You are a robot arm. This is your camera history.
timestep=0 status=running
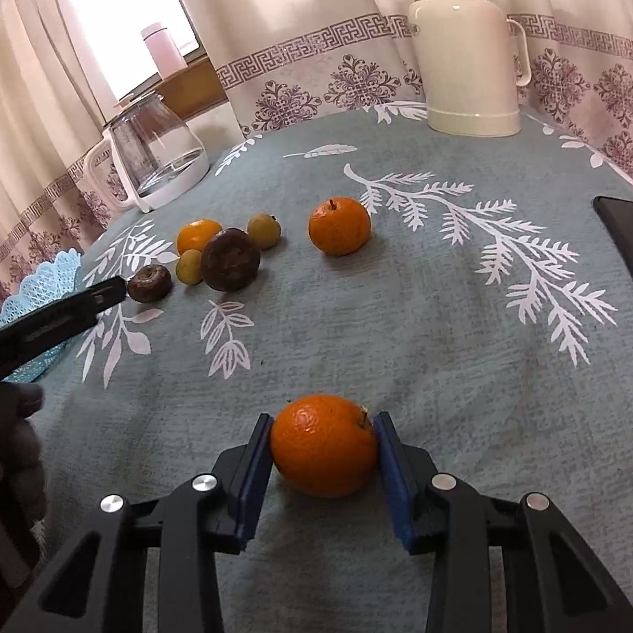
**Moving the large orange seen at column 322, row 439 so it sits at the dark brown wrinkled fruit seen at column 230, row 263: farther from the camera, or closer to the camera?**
farther

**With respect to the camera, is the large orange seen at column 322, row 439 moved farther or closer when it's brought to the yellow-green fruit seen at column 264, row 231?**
farther

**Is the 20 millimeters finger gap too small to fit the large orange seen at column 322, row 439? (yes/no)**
yes

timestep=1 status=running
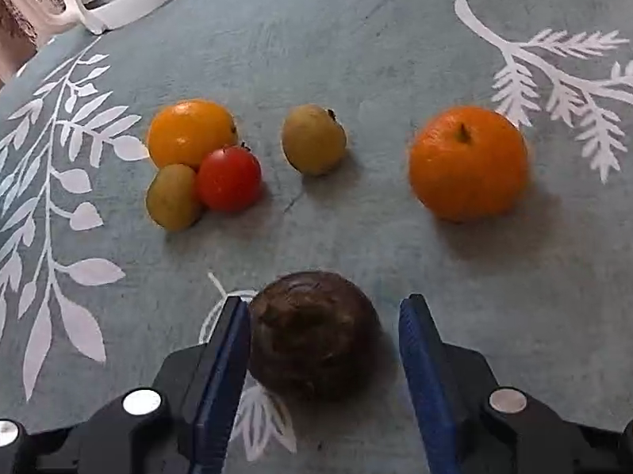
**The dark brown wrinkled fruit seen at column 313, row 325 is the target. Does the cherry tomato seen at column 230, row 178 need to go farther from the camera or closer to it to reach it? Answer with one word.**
closer

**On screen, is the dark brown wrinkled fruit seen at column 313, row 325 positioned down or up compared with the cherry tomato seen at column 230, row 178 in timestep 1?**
down

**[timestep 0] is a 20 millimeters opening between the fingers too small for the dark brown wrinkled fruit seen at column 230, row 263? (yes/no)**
yes

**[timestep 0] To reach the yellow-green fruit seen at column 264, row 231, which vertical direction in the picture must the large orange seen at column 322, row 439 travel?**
up

